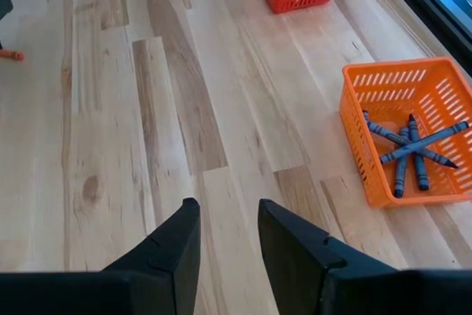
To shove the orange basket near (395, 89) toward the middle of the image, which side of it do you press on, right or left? Right.
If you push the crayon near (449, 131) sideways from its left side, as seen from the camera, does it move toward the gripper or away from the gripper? Away from the gripper.
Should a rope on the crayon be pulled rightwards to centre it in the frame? No.
